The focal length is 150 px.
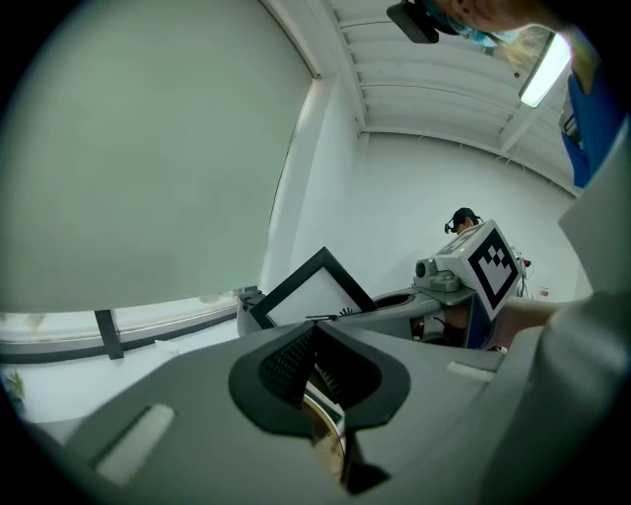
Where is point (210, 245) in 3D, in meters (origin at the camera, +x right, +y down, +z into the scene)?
(-0.542, -0.018, 0.679)

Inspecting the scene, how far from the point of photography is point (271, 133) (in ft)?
2.76

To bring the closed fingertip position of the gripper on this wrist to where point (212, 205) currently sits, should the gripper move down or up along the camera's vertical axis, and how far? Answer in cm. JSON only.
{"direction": "up", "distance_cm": 26.8}

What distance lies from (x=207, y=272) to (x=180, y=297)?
0.18m

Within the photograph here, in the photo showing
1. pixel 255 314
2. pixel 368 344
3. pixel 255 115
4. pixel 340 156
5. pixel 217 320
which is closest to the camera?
pixel 368 344

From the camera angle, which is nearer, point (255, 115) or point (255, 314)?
point (255, 314)

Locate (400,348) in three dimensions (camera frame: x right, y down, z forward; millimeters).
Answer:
(42, 49, 59)

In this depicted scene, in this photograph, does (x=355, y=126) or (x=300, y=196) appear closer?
(x=300, y=196)

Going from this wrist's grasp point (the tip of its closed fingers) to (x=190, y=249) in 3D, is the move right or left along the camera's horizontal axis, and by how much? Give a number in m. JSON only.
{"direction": "left", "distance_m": 0.596}

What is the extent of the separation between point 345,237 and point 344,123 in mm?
1357

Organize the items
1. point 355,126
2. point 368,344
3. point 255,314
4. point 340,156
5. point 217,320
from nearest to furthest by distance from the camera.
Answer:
point 368,344 < point 255,314 < point 217,320 < point 340,156 < point 355,126

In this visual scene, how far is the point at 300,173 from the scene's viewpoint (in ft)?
3.30

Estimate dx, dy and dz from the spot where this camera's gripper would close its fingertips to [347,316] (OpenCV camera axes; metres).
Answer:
(0.023, 0.011, 0.024)

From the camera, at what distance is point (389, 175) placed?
1.76 m

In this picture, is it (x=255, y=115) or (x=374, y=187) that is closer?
(x=255, y=115)

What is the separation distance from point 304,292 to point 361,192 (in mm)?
2005

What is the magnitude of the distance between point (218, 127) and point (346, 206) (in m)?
1.60

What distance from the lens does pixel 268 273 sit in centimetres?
105.9

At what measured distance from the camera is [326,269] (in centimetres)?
15.4

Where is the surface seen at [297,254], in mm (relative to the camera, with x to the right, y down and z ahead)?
(-130, 46, 1062)

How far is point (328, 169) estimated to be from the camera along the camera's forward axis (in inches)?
48.15

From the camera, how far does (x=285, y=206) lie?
40.66 inches

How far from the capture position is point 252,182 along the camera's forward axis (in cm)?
83.3

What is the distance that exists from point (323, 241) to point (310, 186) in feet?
1.88

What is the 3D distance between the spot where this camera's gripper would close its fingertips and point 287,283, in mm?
60

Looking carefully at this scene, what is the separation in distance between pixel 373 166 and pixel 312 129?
3.941 feet

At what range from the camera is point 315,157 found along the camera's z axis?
100.1 centimetres
